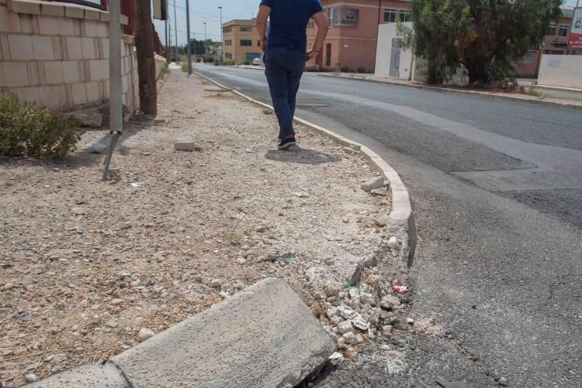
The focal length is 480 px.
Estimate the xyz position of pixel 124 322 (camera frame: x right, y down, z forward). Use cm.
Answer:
(-77, 60, 228)

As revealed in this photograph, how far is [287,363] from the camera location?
208 cm

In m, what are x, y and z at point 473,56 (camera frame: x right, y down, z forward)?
(9.88, -7.43, 25.22)

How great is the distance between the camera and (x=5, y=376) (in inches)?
75.9

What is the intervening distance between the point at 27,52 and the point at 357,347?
17.6ft

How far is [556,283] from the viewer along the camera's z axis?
2.94m

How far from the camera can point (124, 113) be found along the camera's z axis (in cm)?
746

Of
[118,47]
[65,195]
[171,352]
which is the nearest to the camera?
[171,352]

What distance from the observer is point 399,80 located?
32.0 m

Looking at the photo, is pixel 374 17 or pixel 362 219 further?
pixel 374 17

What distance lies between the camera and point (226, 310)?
7.32ft

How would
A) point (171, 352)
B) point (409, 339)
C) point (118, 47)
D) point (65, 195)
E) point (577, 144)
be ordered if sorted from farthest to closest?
point (577, 144), point (118, 47), point (65, 195), point (409, 339), point (171, 352)

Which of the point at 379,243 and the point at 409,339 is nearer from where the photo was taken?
the point at 409,339

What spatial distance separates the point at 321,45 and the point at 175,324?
173 inches

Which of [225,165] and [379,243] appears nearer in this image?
[379,243]

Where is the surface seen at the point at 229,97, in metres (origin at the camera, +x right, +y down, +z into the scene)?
(-1.61, -2.57, 12.94)

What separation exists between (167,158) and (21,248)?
8.20 feet

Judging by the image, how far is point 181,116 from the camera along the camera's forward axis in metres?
8.67

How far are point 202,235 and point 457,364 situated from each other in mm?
1809

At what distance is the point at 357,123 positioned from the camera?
9.31 meters

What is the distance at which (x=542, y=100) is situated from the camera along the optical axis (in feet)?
55.6

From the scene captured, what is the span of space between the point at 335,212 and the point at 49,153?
2.71 metres

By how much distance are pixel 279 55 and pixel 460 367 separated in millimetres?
4336
